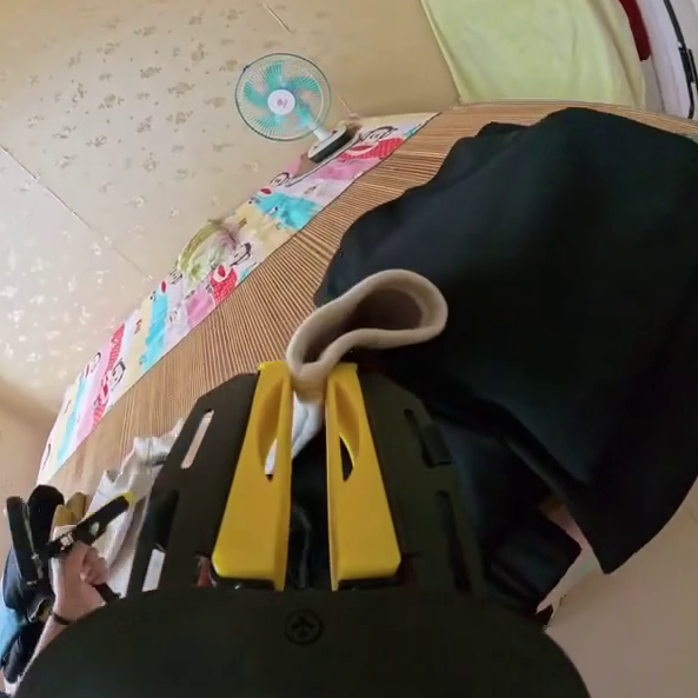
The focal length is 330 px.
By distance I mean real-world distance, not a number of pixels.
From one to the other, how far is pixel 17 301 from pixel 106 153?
2.842 feet

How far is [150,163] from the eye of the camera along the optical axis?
114.1 cm

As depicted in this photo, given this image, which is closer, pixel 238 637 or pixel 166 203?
pixel 238 637

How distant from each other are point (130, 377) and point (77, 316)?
81.4 centimetres

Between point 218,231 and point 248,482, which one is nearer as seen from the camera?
point 248,482

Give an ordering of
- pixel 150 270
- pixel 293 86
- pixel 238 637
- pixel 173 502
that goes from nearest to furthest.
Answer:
1. pixel 238 637
2. pixel 173 502
3. pixel 293 86
4. pixel 150 270

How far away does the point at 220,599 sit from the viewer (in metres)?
0.04

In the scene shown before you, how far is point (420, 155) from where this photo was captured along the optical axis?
69.4 centimetres

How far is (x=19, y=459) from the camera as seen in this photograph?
1168mm

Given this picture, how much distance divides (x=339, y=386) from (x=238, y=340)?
1.800 ft

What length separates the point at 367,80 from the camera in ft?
4.27

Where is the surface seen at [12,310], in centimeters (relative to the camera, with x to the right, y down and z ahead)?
(-167.4, -24.0, 111.2)

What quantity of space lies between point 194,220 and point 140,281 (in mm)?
392

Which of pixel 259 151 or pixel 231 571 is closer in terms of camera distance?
pixel 231 571

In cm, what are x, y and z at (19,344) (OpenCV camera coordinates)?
(-172.2, -6.4, 119.5)

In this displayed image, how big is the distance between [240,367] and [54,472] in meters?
1.03

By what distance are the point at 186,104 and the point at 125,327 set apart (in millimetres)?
1053

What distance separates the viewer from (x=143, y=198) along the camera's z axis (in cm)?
119.6

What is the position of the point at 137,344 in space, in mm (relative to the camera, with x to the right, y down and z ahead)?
(-773, -28, 1058)

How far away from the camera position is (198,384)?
23.58 inches

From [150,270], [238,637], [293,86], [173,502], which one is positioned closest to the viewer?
[238,637]

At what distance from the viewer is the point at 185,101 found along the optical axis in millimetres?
1079

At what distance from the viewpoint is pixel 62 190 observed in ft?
3.33
